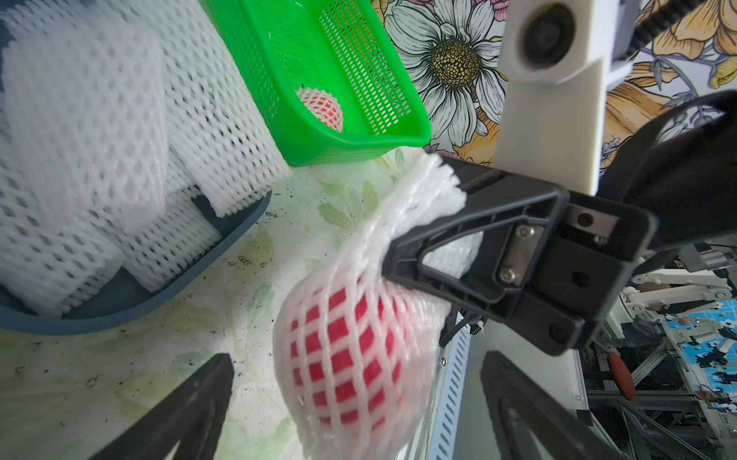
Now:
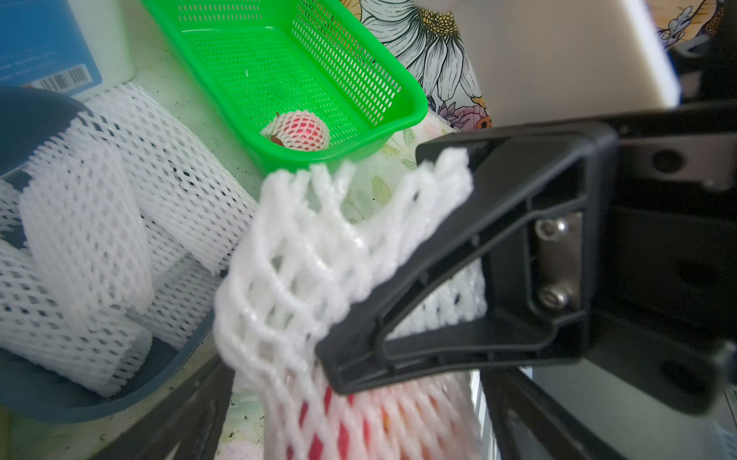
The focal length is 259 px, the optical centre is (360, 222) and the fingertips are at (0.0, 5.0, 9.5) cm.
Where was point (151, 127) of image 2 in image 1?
[188, 40]
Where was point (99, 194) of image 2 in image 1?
[134, 80]
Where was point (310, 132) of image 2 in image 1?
[331, 115]
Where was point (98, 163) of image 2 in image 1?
[140, 46]
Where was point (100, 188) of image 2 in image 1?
[137, 74]
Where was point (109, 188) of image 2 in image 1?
[147, 78]
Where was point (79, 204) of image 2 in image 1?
[102, 81]
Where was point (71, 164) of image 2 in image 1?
[104, 32]
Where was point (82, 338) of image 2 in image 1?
[43, 238]
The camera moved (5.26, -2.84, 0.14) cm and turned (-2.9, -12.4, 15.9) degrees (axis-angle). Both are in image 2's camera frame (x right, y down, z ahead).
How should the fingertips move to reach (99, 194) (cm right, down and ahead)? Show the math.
Match in image 1: (134, 80)
Lens distortion: small
With the camera's turn undone = (134, 80) rotated by (2.9, 12.4, -15.9) degrees = (188, 138)
Parallax in x = 188 − 99 = 89 px
Pixels from centre = 188 − 360 = -172 px
Depth = (focal length × move right − pixels from centre × move ahead) ÷ parallax = (259 × 5.26 − (-172) × 0.14) ÷ 89 = (1362.34 − (-24.08)) ÷ 89 = 1386.42 ÷ 89 = 15.6 cm
Right of the camera = (x − centre x) × depth ÷ focal length = (99 − 360) × 15.6 ÷ 259 = -15.7 cm
Down from the camera = (y − centre y) × depth ÷ focal length = (194 − 222) × 15.6 ÷ 259 = -1.7 cm
From the fingertips = (right, down, depth) − fingertips = (-15.7, -1.7, 15.6) − (0.0, 5.0, 9.5) = (-15.7, -6.7, 6.1) cm
If I closed now, would that point be between the fingertips? no
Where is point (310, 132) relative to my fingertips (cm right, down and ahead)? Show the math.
Match in image 1: (331, 115)
Lens distortion: small
With the camera's turn undone = (331, 115) rotated by (2.9, 12.4, -15.9) degrees = (356, 105)
Parallax in x = 356 − 310 = 46 px
Pixels from centre = 356 − 360 = -4 px
Depth = (focal length × move right − pixels from centre × move ahead) ÷ parallax = (259 × 5.26 − (-4) × 0.14) ÷ 46 = (1362.34 − (-0.56)) ÷ 46 = 1362.9 ÷ 46 = 29.6 cm
Right of the camera ≈ -5.8 cm
Down from the camera ≈ -9.7 cm
From the fingertips = (right, down, depth) − fingertips = (-5.8, -9.7, 29.6) − (0.0, 5.0, 9.5) = (-5.8, -14.7, 20.1) cm
If I closed now, would that point be between the fingertips? no
